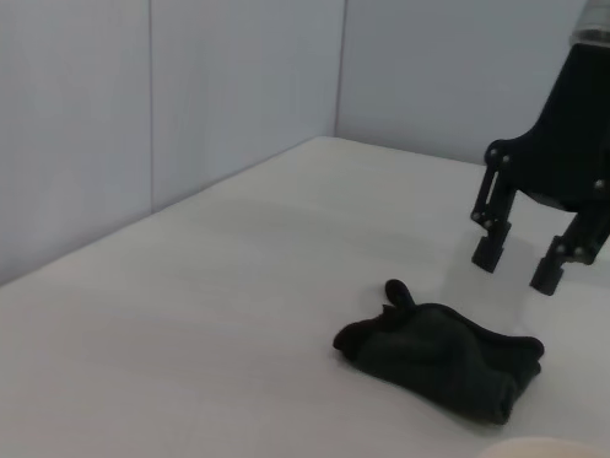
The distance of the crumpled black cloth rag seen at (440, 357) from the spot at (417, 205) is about 0.347 m.
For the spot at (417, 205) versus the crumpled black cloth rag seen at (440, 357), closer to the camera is the crumpled black cloth rag seen at (440, 357).
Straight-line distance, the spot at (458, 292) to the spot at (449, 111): 0.415 m.
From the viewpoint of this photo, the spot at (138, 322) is 0.518 m away.
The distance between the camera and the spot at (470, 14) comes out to 0.907 m.
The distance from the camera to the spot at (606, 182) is 0.442 m.
